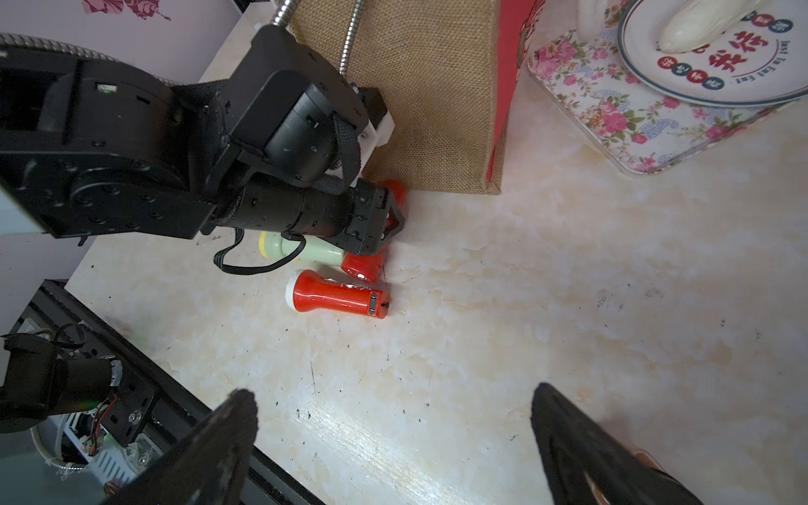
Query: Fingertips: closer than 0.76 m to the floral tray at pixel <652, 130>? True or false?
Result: True
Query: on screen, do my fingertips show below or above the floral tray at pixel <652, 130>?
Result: Below
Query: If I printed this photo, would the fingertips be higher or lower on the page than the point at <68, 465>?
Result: Higher
